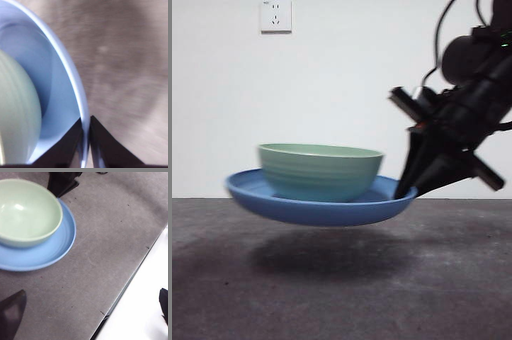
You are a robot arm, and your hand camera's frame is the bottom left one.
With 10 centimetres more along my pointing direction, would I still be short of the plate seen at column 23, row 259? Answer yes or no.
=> Yes
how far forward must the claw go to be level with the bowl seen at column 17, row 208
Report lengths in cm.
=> Roughly 27.0 centimetres
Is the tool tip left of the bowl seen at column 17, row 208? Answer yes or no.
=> No
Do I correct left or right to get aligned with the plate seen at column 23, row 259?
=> Left
